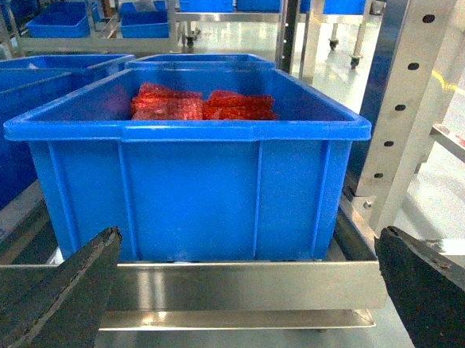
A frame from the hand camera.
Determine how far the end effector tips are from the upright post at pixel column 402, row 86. The distance separating the upright post at pixel column 402, row 86 from the fingertips is 0.355 m.
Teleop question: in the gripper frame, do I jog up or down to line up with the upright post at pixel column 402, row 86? For pointing at the upright post at pixel column 402, row 86, the required vertical shift in the gripper's frame is down.
